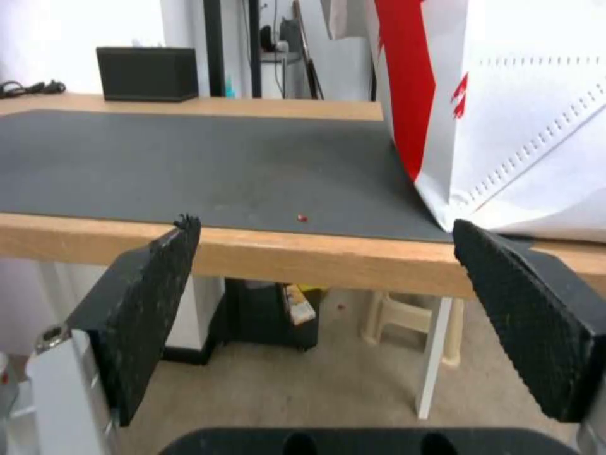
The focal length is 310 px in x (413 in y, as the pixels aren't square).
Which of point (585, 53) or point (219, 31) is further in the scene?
point (219, 31)

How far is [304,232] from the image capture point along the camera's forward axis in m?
0.256

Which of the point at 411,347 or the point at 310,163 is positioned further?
the point at 411,347

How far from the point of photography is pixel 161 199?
0.978ft

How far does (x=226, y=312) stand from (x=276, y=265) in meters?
1.143

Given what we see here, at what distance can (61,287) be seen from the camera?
1.096m

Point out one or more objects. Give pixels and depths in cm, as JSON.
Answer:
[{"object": "bag", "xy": [524, 127], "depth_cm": 22.3}, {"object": "mat", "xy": [190, 163], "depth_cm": 37.9}]

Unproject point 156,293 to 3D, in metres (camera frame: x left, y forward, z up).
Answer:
(0.047, 0.096, -0.016)

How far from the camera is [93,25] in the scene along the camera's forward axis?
845 mm

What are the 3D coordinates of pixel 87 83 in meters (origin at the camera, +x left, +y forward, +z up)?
(0.642, 0.891, 0.317)

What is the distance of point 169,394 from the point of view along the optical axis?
3.625 ft

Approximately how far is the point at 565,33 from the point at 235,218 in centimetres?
26.1

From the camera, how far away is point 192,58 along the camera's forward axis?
2.658ft

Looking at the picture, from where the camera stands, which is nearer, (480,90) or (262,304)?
(480,90)

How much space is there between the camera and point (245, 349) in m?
1.269

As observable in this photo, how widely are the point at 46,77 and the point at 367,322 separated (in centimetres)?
129.1

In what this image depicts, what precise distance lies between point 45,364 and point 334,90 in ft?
10.128

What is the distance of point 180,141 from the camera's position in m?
0.456
